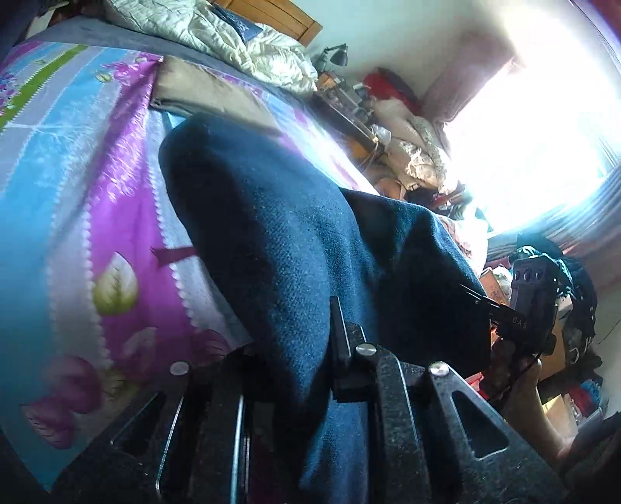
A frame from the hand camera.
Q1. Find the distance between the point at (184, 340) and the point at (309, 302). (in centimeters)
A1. Around 11.7 cm, point to point.

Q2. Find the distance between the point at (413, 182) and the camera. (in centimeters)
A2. Approximately 148.0 cm.

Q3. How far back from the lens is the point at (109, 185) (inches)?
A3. It's 6.4 in away.

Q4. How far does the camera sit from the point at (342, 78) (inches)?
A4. About 62.3 in.

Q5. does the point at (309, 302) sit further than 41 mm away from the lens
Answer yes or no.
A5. Yes.

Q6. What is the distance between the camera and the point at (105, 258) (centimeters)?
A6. 13.2 cm from the camera.

